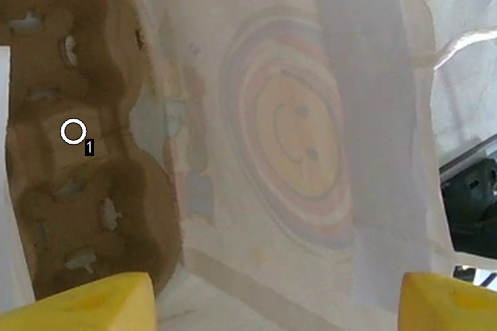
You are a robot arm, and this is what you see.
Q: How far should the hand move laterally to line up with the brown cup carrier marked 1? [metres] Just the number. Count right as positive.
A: -0.116
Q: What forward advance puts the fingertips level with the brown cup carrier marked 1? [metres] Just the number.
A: 0.217
